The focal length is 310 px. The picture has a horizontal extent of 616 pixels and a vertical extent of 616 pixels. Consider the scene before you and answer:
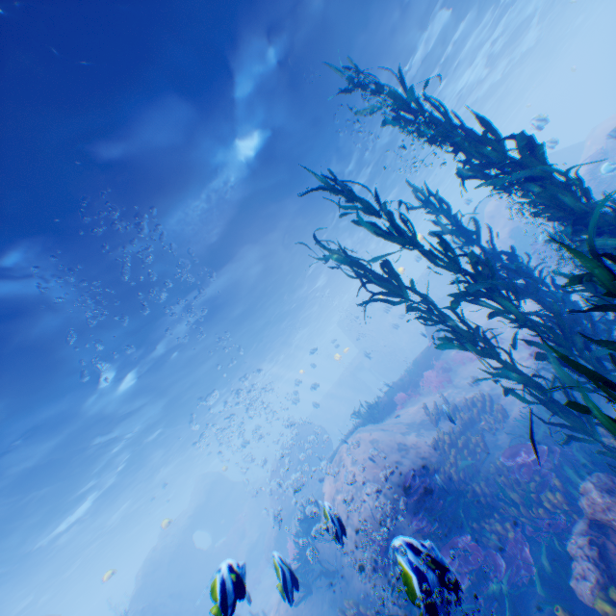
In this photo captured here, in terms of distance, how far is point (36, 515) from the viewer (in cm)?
1595

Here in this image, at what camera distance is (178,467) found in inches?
1404

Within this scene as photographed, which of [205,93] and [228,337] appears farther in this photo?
[228,337]

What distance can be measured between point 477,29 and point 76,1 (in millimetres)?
21352

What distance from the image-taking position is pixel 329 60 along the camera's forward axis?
1009 centimetres

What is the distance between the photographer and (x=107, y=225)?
7.95m

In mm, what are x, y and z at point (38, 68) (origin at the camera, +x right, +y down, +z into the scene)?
(-4432, -3940, 5074)

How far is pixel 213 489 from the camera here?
1357 inches

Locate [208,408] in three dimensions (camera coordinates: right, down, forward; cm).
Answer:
(-911, 920, 2817)

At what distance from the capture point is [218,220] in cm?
1127

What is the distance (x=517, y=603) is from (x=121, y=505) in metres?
32.2

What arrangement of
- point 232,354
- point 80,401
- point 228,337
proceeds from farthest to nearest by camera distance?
point 232,354
point 228,337
point 80,401

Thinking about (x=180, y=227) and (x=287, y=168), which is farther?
(x=287, y=168)

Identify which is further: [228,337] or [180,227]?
[228,337]

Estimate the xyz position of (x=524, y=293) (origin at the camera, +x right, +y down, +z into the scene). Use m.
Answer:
(4.15, -0.29, 5.91)

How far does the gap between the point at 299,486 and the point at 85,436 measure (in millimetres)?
14775

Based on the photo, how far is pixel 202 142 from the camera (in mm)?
8477

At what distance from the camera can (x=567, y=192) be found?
4555mm

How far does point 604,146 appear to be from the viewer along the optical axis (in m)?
17.4

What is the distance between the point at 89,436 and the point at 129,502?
793 inches

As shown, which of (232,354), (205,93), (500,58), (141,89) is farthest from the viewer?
(500,58)

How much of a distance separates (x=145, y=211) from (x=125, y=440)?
15.7m

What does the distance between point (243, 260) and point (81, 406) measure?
29.7 ft
